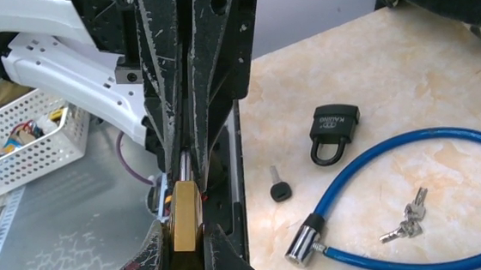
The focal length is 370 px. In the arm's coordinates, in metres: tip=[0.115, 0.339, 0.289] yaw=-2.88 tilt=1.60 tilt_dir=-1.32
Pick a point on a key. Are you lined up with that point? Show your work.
Key: pixel (281, 192)
Spot straight below the gripper: (194, 229)
Offset right in the image ≈ -0.005 m, after correcting for the viewing angle (in raw pixels, the point is right of the landing spot)
Offset up in the image ≈ 0.222 m
Image right, in the arm's axes = (cos(yaw), sin(yaw)) = (cos(-2.88), sin(-2.88)) = (-0.966, -0.259)
Image up, in the arm's axes = (-sin(yaw), cos(yaw)) = (0.259, -0.966)
Move = offset right * image right + offset up * image up = -0.005 * (-0.966, -0.259) + 0.222 * (0.259, -0.966) = (0.062, -0.213) m
Target = tip + move = (0.115, 0.339) + (0.062, -0.213) = (0.177, 0.126) m
Distance to move = sqrt(0.062^2 + (-0.213)^2) = 0.222 m
Lined up (within 0.02 m)? 0.222 >= 0.02, so no
